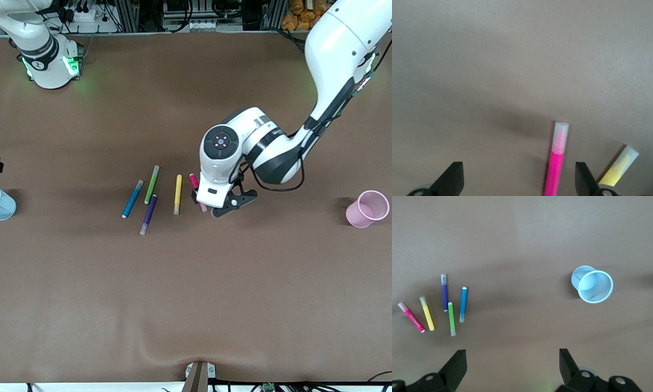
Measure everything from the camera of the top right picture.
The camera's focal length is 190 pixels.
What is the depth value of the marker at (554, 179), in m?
0.230 m
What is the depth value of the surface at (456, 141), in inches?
9.5 in
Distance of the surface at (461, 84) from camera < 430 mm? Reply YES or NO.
YES
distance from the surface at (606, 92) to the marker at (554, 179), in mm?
122 mm
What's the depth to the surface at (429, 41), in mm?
218 mm
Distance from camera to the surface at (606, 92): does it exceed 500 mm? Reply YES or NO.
NO
